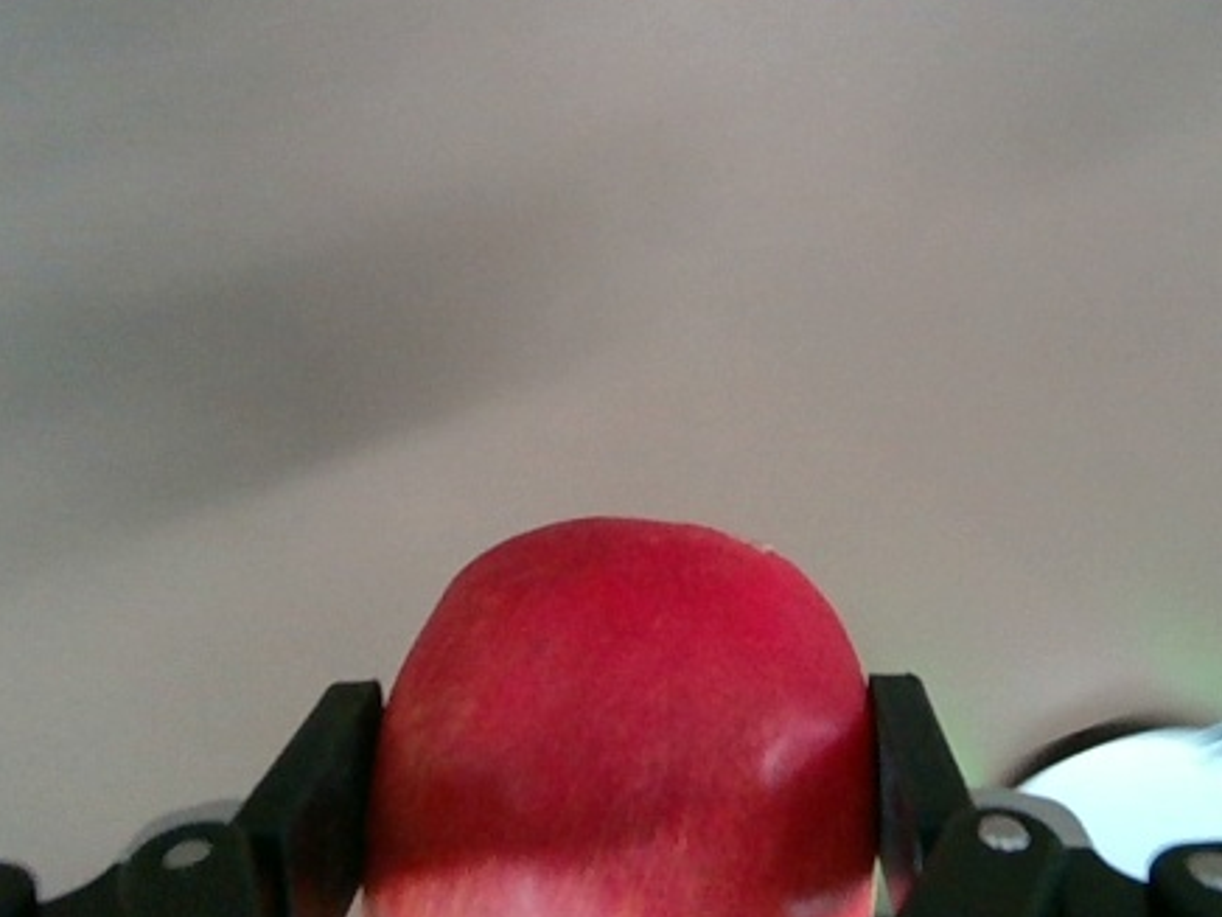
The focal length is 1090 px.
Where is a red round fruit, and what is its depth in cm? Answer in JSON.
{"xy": [623, 786], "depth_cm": 12.4}
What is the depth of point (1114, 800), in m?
0.559
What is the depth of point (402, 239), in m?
0.350
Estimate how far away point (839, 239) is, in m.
0.382
